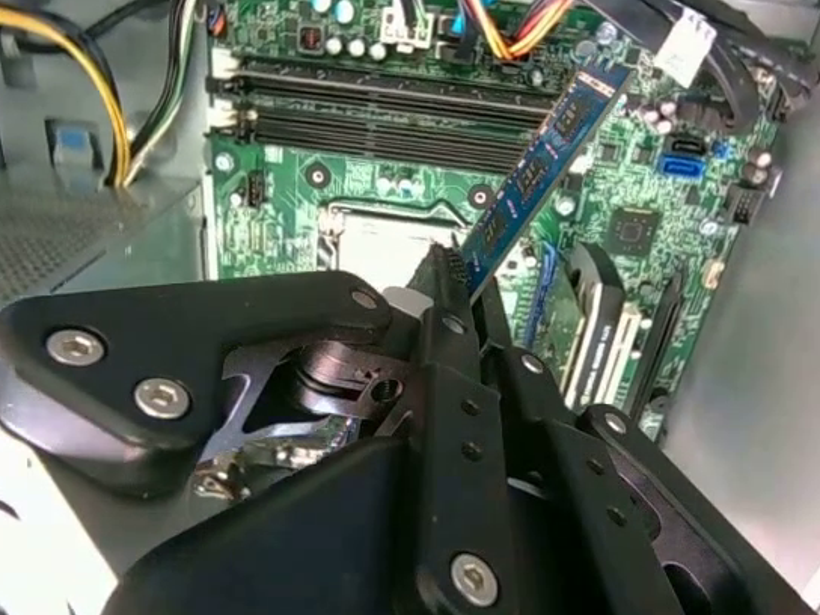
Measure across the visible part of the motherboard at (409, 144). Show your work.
Real size ~ 24.2 cm
Edge pixels: (212, 72), (725, 261)
Size in the image = sqrt((725 - 212)**2 + (261 - 72)**2) = 547 px
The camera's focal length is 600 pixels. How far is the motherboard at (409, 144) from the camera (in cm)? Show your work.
Depth = focal length * real size / size in the image = 600 * 24.2 / 547 = 26.5 cm
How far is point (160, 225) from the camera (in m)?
0.251
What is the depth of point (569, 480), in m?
0.092
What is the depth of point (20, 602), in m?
0.213
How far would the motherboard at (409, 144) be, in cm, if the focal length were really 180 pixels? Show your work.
Depth = focal length * real size / size in the image = 180 * 24.2 / 547 = 8.0 cm
